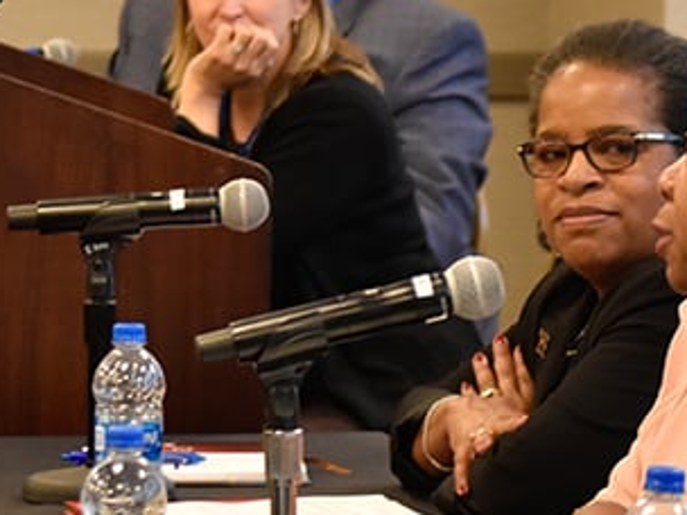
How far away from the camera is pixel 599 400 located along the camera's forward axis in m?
5.94

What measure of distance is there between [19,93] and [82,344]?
0.36 metres

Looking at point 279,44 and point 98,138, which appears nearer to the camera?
point 98,138

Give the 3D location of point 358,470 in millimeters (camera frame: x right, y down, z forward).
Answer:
(19, 278, 6857)

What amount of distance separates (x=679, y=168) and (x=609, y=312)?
107cm

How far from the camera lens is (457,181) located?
36.8ft

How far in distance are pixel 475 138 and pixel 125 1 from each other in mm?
1448

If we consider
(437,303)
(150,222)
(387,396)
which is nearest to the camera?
(437,303)

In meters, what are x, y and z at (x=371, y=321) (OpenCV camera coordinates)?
(0.02, 0.05, 4.42)

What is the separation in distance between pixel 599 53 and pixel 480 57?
17.7 ft

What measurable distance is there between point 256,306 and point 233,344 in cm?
290

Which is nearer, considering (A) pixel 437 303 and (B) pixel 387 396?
(A) pixel 437 303

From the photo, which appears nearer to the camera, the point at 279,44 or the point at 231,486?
the point at 231,486

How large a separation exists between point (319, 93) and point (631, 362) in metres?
2.79

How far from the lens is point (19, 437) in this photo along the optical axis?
277 inches

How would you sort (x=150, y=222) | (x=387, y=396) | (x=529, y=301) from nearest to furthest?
(x=150, y=222) → (x=529, y=301) → (x=387, y=396)

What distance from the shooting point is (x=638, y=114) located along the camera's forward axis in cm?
616

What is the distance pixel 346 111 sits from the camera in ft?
28.2

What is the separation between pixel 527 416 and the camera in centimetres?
627

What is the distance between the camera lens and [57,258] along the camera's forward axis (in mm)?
7029

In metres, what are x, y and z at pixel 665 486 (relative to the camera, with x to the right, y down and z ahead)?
(0.25, 0.18, 4.08)

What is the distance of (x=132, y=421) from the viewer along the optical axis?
5.63 metres

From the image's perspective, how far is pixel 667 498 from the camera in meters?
4.09
